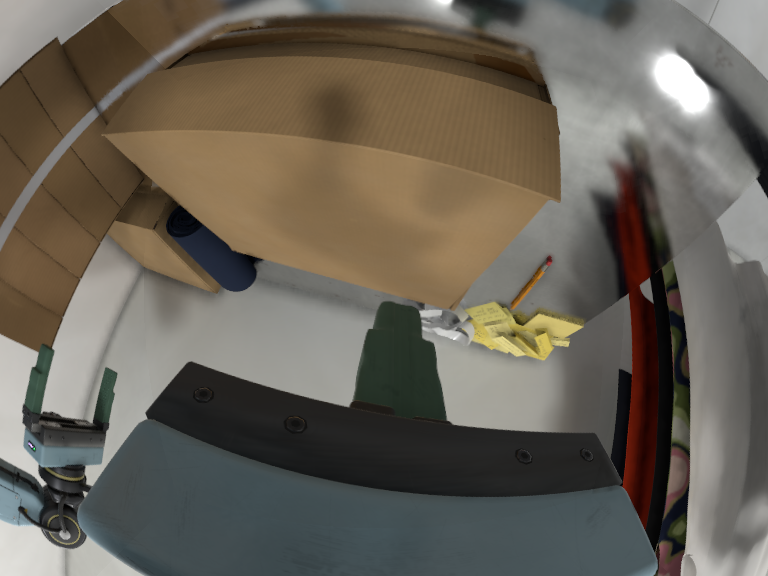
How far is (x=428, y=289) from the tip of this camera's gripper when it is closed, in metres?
0.197

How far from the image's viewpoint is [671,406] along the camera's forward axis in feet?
1.026

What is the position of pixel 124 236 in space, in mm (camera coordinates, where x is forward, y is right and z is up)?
(569, -653, 130)

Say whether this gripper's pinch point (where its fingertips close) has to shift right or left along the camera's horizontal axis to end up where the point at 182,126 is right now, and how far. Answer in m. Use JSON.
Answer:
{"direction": "left", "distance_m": 0.136}

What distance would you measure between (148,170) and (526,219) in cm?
31.6

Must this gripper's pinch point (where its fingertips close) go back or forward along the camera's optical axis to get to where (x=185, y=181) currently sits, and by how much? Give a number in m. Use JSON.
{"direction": "forward", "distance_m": 0.072}

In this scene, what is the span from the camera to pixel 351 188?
0.178m

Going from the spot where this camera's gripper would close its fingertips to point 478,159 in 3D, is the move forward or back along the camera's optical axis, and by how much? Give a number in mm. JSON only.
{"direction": "back", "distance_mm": 18}

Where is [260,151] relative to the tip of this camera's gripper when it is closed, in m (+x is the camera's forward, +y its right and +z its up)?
(0.007, -0.079, 0.097)

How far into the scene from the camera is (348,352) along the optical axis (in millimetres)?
676

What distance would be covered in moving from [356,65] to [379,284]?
0.267 meters

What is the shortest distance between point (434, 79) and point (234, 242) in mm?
343

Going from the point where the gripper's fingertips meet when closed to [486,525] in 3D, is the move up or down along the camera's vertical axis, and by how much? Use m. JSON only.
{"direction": "down", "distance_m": 0.025}

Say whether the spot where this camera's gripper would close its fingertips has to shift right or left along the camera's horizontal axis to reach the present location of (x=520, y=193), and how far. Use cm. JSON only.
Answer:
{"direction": "right", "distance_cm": 6.0}

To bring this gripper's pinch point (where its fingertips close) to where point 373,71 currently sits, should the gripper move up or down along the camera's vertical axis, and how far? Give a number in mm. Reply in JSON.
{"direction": "up", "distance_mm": 147}

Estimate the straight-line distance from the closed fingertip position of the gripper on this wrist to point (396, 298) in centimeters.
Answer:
47.2

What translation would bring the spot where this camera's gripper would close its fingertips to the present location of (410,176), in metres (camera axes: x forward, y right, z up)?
(-0.002, 0.008, 0.074)

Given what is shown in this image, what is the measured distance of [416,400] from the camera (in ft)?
0.284

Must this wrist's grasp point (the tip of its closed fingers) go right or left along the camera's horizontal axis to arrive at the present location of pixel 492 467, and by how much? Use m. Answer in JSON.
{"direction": "right", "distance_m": 0.017}

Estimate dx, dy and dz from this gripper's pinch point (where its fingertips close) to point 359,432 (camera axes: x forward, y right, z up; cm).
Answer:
(-9.5, -1.1, -1.3)
